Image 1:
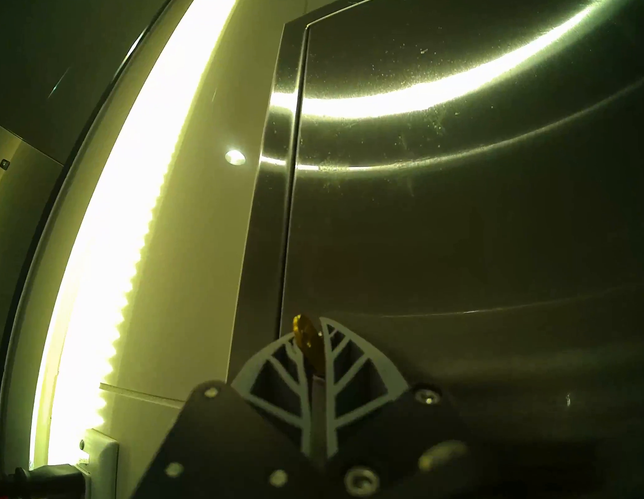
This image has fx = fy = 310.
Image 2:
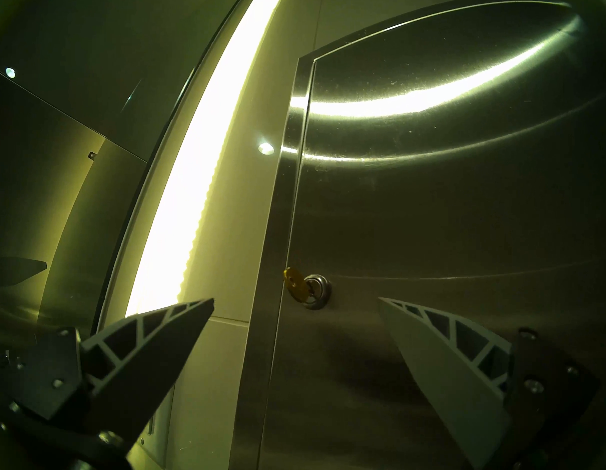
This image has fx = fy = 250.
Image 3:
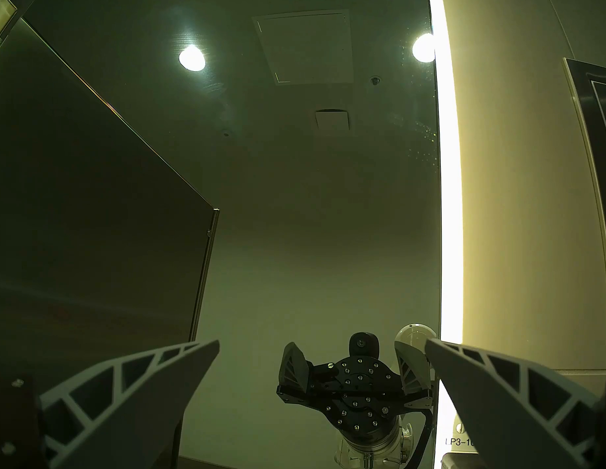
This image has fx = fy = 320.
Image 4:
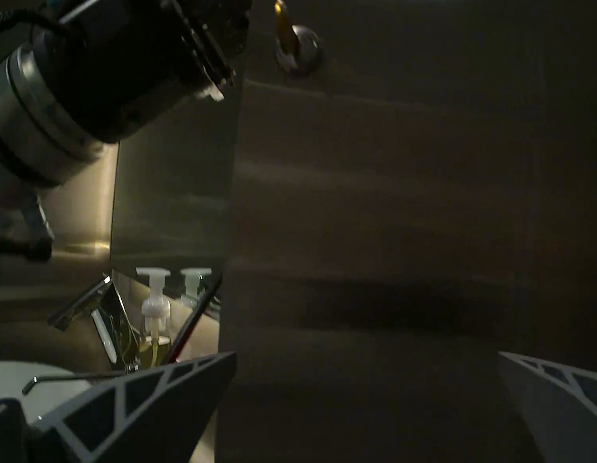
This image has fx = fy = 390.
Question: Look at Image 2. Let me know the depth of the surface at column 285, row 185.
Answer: 8.1 inches

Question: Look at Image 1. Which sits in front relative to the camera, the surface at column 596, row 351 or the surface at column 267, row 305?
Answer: the surface at column 596, row 351

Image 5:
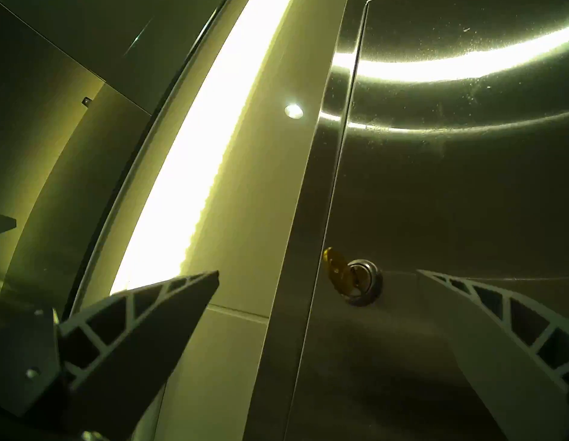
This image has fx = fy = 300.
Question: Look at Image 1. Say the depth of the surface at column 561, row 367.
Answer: 3.2 inches

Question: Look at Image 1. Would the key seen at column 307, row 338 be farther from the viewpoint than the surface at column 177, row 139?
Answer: no

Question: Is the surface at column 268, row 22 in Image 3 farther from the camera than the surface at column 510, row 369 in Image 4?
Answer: yes

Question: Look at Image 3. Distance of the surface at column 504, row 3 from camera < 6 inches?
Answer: no

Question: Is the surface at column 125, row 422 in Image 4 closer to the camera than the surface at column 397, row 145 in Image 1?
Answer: yes

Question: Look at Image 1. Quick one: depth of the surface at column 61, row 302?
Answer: 7.3 inches

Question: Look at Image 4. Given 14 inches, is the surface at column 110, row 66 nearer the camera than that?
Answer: yes

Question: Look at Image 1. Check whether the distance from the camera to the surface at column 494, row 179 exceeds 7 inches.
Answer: no

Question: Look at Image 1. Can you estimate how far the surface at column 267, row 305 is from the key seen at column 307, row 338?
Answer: 1.4 inches

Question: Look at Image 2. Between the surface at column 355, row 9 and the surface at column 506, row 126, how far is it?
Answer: 10.9 inches

